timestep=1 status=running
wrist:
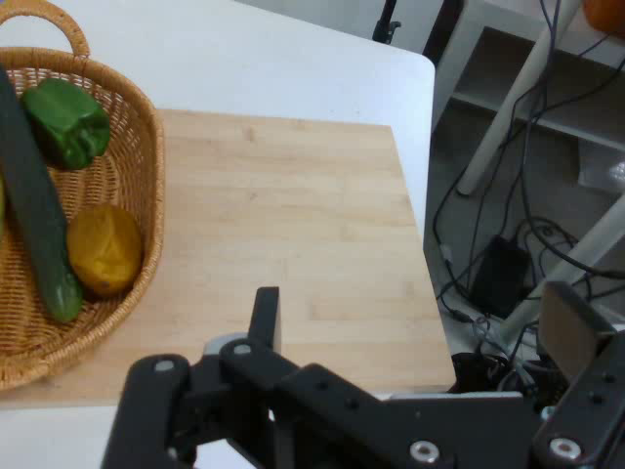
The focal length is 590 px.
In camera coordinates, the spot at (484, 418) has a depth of 4.4 inches.
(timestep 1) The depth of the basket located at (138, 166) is 24.8 inches.
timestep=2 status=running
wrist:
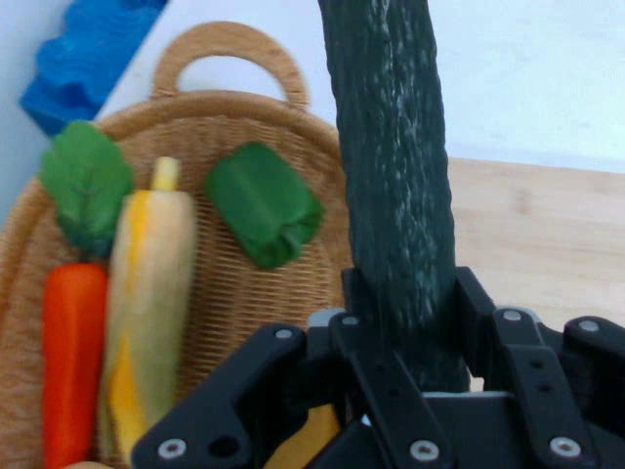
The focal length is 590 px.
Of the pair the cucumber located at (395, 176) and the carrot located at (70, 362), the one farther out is the carrot.
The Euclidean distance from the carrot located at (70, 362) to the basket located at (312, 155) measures 8.6 inches.
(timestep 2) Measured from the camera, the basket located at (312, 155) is 17.2 inches away.
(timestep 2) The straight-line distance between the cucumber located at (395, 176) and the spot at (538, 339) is 2.3 inches.
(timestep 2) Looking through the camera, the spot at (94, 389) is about 15.7 inches away.
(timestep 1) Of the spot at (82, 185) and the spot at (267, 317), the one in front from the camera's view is the spot at (267, 317).
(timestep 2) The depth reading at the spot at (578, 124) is 20.0 inches.
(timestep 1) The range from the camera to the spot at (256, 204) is 26.0 inches.
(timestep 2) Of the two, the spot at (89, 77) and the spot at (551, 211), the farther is the spot at (89, 77).
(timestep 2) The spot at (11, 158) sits 25.4 inches from the camera.
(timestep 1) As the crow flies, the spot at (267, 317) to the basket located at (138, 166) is 20.2 inches.
